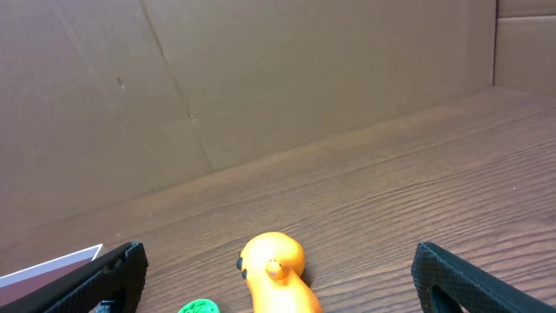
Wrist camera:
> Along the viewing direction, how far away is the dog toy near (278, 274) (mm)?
240
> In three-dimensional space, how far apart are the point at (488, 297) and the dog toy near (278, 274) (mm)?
197
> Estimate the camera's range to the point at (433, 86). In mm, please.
623
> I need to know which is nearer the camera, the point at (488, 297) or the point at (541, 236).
point at (488, 297)
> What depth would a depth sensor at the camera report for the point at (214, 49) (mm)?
543
